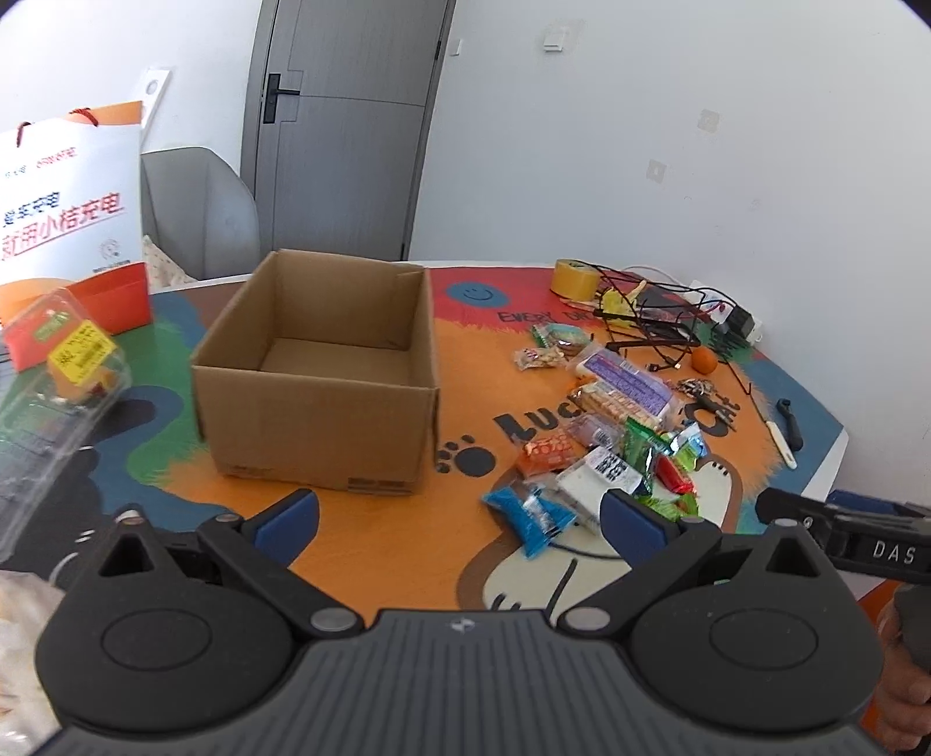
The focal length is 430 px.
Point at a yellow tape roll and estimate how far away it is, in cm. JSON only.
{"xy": [576, 279], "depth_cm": 66.4}
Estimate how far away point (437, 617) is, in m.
0.06
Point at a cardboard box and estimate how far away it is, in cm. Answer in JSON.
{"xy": [356, 405], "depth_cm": 24.3}
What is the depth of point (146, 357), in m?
0.36
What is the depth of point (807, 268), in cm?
61.4
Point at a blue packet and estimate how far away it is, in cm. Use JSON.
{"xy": [535, 518], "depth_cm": 28.0}
